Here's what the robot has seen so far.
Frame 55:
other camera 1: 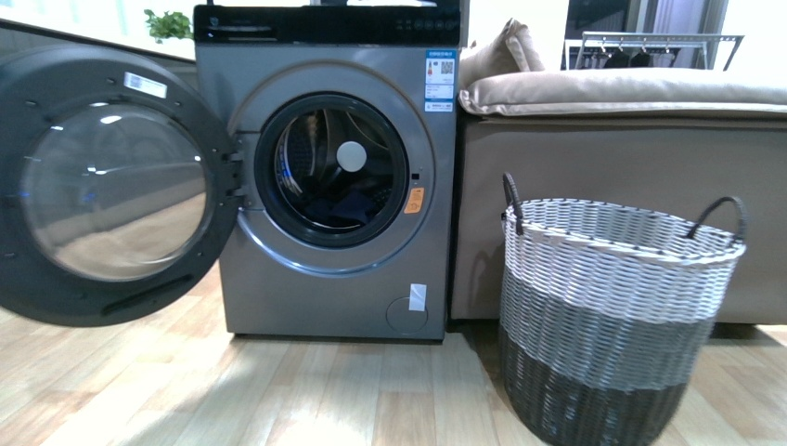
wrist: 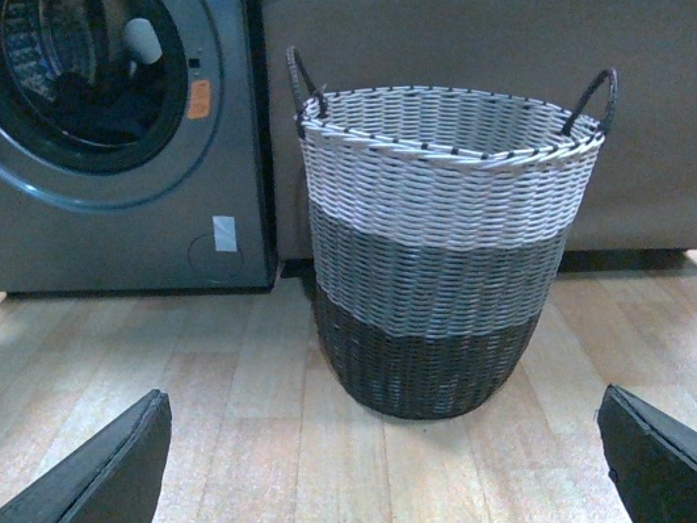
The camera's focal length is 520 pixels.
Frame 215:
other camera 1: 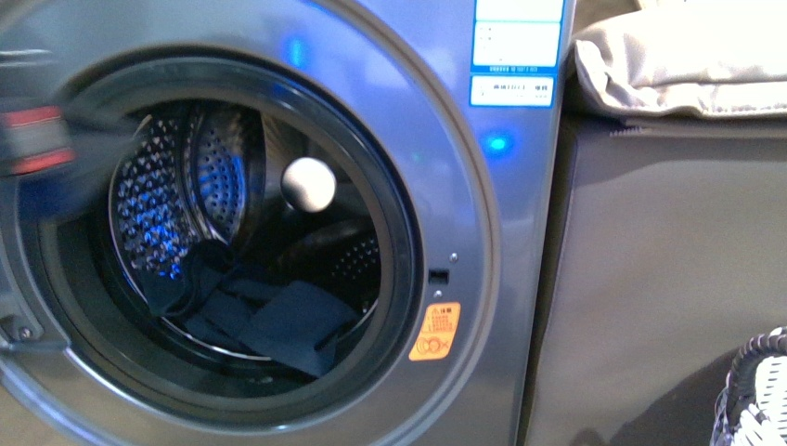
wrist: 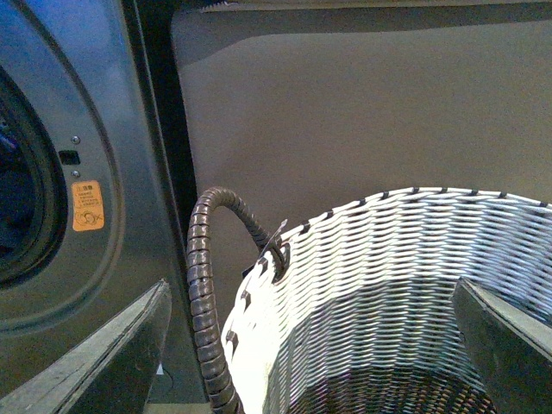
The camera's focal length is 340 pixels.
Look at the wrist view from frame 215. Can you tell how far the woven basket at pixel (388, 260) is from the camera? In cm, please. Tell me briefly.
It's 39.2 cm away.
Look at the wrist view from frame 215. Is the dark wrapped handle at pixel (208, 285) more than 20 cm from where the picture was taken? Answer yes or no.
no
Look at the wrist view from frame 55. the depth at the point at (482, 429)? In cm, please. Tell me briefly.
Roughly 78.1 cm.
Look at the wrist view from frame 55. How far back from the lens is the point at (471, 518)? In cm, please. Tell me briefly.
About 64.2 cm.
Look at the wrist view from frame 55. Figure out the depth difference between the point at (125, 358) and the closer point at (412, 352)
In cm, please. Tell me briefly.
18.5 cm, approximately.
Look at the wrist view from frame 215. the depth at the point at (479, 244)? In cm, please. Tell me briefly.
It's roughly 39.1 cm from the lens.
